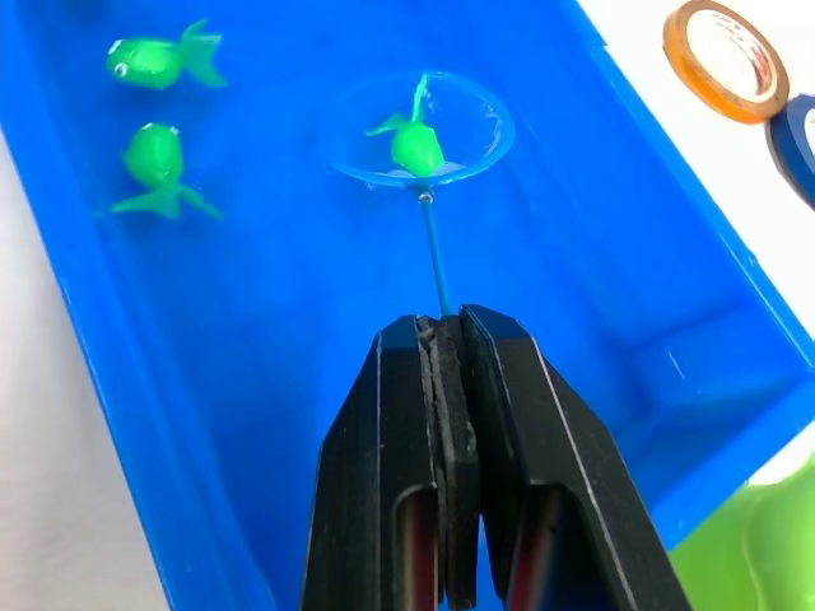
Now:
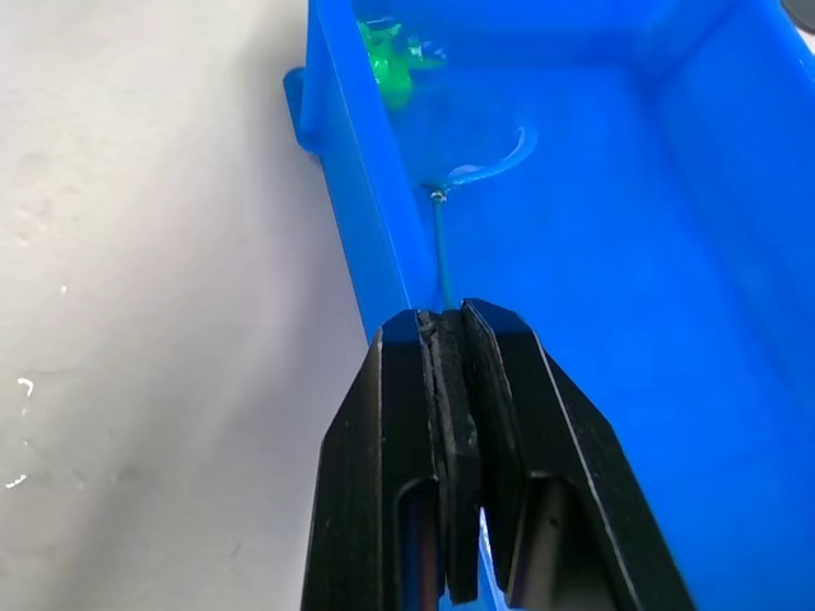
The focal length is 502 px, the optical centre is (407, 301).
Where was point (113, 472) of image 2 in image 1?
out of view
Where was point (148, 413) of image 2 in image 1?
out of view
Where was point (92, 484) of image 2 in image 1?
out of view
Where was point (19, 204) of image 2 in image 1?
out of view
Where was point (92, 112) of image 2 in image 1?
out of view
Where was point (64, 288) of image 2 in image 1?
out of view
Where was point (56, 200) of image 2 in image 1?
out of view
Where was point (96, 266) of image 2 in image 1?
out of view
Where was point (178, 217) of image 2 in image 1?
out of view
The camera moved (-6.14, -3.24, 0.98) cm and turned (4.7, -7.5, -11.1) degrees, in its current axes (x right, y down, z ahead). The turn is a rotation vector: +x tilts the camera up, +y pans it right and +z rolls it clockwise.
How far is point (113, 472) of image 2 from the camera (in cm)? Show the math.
In image 1: out of view, so can't triangulate
Depth ≈ 15.6 cm
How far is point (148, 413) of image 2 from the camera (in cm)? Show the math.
In image 1: out of view, so can't triangulate
Depth ≈ 16.5 cm
